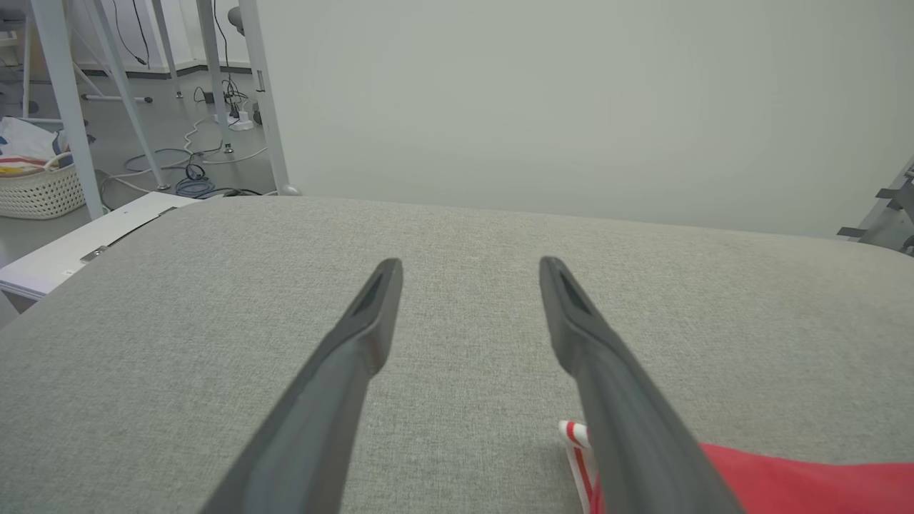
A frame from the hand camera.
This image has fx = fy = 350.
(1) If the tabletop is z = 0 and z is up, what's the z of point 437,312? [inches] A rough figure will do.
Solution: 0 inches
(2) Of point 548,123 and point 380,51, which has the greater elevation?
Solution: point 380,51
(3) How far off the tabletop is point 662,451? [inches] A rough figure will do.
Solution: 6 inches
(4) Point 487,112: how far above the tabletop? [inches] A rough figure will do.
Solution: 2 inches
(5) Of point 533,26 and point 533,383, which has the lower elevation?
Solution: point 533,383
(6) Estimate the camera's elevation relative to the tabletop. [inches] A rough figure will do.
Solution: 8 inches
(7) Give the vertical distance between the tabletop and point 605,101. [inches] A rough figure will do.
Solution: 3 inches
